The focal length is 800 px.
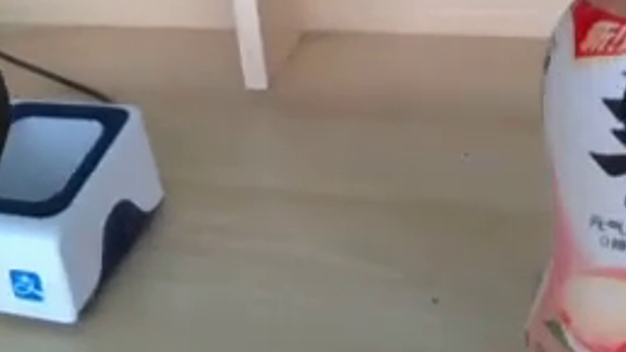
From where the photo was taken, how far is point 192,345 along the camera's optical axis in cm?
38.0

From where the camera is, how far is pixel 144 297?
41.0cm

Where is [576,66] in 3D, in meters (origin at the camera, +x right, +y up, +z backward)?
(0.074, 0.031, -0.230)

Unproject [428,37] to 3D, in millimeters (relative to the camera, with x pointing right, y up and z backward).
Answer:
(87, 106, -611)

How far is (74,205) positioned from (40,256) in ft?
0.096

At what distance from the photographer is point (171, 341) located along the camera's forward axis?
1.261 ft

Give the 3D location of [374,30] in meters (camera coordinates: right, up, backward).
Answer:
(0.047, 0.114, -0.625)

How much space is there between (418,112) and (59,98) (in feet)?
0.906

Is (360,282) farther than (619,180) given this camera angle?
Yes

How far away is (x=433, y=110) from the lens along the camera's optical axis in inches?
20.84

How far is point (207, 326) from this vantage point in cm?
39.0

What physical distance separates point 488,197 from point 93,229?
8.45 inches

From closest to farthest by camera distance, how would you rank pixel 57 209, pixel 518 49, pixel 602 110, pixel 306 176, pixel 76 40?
pixel 602 110
pixel 57 209
pixel 306 176
pixel 518 49
pixel 76 40

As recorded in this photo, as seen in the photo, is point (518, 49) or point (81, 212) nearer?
point (81, 212)

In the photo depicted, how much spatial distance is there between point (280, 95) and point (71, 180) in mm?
206

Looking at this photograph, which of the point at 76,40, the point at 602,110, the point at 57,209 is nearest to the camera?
the point at 602,110

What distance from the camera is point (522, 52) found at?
1.894 feet

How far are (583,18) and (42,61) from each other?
1.751 feet

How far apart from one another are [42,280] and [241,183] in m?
0.144

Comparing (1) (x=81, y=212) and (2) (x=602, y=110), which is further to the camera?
(1) (x=81, y=212)

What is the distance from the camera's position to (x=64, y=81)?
62.5cm

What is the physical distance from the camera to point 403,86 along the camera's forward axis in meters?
0.557

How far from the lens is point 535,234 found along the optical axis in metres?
0.422
